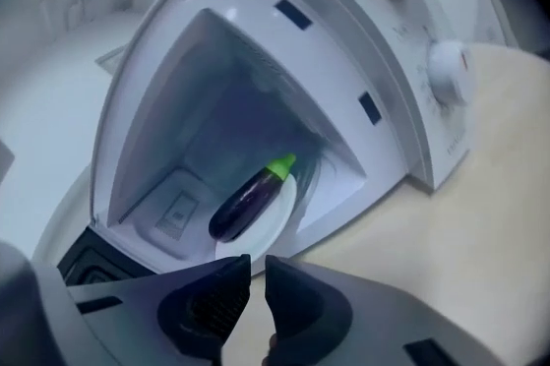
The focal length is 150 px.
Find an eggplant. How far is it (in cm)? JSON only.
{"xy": [238, 213], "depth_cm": 18.3}
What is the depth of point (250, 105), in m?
0.297
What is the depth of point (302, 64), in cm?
7.8
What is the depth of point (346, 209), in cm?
13.5
